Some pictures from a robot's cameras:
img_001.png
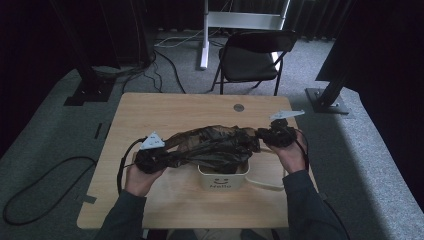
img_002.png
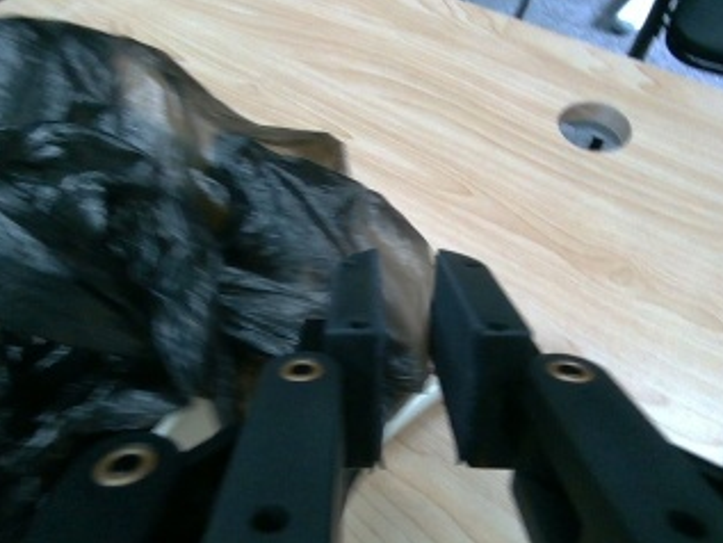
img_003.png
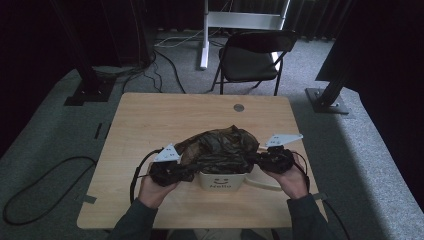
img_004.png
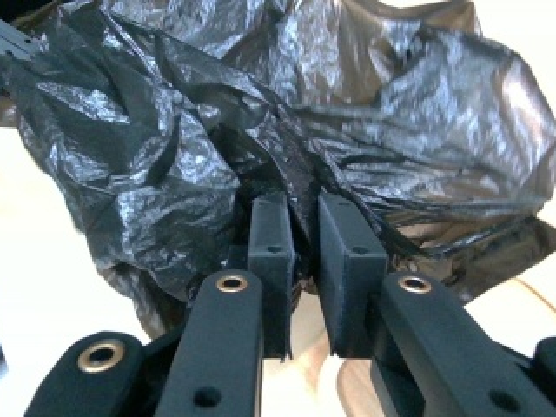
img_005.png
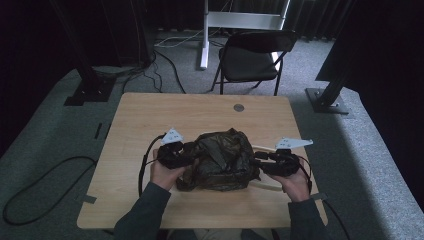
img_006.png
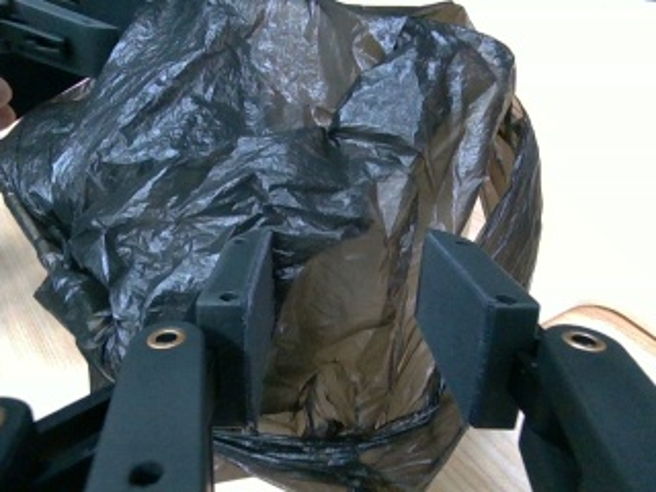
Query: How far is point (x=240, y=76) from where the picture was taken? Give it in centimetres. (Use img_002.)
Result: Approx. 40.7 cm.
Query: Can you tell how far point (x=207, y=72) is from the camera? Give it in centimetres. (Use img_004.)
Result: Approx. 13.1 cm.
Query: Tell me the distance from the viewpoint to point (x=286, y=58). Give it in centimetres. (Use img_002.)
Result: Approx. 41.5 cm.
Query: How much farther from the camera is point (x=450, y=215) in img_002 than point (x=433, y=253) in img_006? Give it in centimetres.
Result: 22.8 cm.
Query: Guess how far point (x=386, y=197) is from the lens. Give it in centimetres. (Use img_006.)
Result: Approx. 12.6 cm.
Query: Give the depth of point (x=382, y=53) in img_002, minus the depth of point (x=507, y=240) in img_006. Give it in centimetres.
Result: 26.6 cm.
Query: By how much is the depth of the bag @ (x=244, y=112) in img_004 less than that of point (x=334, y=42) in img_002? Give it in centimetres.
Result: 29.8 cm.
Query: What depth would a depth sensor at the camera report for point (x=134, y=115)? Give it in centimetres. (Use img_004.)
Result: Approx. 13.3 cm.
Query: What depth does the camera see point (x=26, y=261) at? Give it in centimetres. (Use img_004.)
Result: Approx. 29.4 cm.
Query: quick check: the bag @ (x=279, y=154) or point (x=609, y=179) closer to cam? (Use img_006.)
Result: The bag @ (x=279, y=154).
